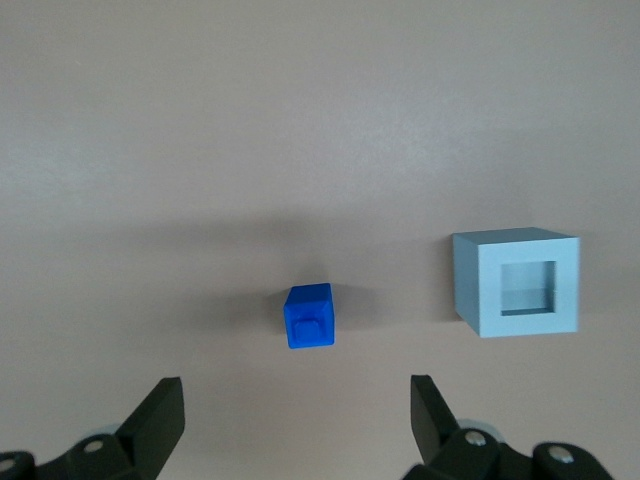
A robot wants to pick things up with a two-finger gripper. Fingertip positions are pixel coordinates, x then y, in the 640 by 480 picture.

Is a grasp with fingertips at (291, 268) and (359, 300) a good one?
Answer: No

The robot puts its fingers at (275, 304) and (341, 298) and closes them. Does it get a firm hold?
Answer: Yes

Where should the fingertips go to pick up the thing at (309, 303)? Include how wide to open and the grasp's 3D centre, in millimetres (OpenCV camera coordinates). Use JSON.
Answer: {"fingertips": [[278, 320], [343, 312]], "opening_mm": 69, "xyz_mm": [-14, 79, 401]}

